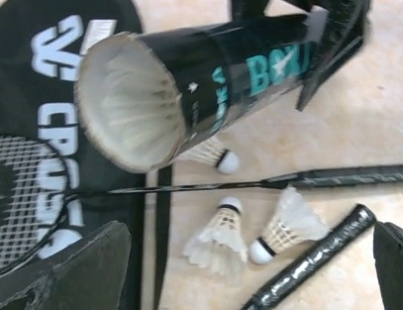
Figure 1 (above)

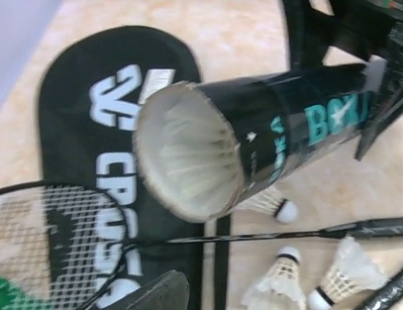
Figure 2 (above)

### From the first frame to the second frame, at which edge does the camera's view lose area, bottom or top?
bottom

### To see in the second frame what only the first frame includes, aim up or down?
down

